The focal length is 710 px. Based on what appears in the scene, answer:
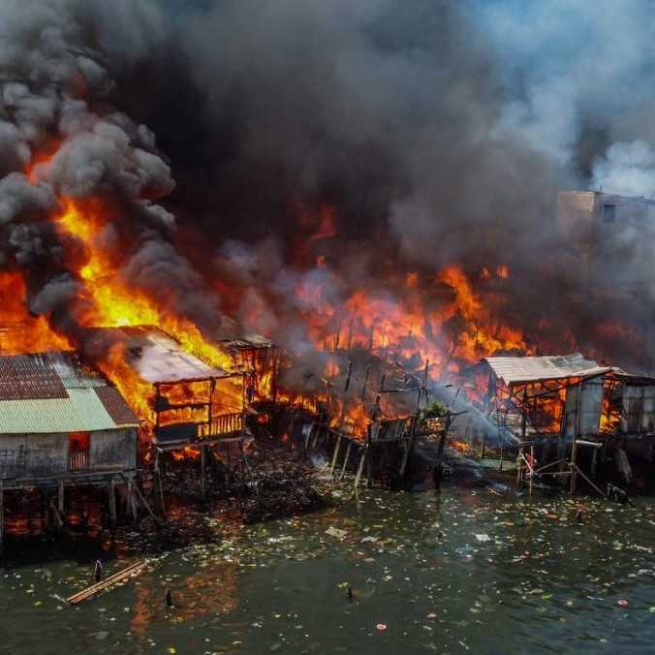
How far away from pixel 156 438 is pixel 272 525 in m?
5.55

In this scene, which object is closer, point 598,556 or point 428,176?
point 598,556

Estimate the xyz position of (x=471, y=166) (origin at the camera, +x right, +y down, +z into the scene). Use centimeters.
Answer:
(1125, -1262, 5541)

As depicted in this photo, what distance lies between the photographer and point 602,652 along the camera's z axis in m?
19.8

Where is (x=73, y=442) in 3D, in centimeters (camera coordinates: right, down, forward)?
(-915, 413, 2547)

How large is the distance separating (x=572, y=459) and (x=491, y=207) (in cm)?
2827

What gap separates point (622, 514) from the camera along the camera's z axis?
29109mm

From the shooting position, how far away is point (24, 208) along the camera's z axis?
113 ft

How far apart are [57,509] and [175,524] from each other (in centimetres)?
418

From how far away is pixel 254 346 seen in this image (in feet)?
120

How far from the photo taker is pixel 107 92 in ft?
134

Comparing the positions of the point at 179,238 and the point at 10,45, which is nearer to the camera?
the point at 10,45

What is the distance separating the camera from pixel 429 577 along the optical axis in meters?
23.4

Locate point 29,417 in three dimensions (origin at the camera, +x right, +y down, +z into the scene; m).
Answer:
(-10.54, 3.17, 25.05)

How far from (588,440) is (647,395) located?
3639 mm

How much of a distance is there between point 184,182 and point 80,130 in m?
14.7

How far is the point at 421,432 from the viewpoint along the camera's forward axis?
3250cm

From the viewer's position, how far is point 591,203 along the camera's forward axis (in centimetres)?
5231

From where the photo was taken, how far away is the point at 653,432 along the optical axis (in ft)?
108

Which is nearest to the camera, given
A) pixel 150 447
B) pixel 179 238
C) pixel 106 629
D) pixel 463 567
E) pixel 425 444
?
pixel 106 629

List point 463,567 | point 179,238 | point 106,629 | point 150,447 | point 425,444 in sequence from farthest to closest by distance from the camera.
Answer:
point 179,238
point 425,444
point 150,447
point 463,567
point 106,629

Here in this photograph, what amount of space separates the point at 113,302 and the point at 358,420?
14841mm

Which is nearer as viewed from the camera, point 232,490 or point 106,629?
point 106,629
